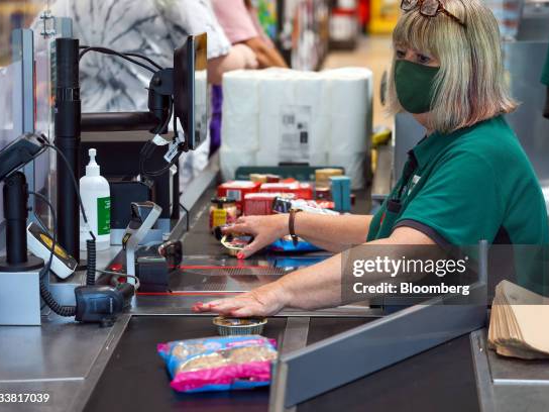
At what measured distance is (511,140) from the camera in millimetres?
2496

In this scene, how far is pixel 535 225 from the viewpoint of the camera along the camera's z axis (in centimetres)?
249

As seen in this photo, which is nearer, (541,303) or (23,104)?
(541,303)

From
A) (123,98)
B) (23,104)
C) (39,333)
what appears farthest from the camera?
(123,98)

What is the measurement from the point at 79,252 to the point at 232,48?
235 centimetres

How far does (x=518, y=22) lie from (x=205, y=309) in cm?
318

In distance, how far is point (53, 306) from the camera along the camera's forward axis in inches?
93.8

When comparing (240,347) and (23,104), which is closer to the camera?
(240,347)

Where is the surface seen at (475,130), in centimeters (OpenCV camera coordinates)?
(49, -18, 249)

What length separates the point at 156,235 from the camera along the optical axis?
3006 millimetres

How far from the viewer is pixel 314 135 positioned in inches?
171

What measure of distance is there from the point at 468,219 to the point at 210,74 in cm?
258

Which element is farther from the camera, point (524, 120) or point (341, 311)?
point (524, 120)

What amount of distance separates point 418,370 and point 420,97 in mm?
767

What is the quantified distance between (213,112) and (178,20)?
0.96 metres

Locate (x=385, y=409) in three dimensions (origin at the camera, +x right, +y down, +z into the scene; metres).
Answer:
(0.20, 0.37, 1.87)

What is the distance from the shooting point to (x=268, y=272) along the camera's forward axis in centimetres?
302

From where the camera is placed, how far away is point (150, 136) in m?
3.21

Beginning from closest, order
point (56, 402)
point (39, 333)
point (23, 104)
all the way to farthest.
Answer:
1. point (56, 402)
2. point (39, 333)
3. point (23, 104)

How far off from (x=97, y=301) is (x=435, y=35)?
1.01 metres

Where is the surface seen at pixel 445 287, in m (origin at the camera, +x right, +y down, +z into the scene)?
(0.38, 0.18, 2.28)

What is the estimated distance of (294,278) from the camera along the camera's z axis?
7.80 ft

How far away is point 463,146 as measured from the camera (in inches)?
96.7
